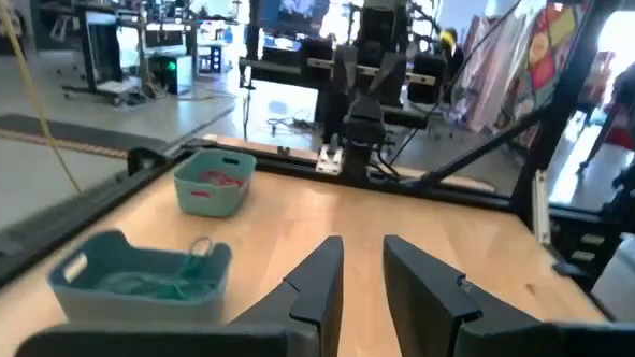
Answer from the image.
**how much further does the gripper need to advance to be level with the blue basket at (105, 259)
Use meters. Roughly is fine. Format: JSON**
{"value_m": 0.24}

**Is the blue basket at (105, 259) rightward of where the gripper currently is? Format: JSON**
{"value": false}

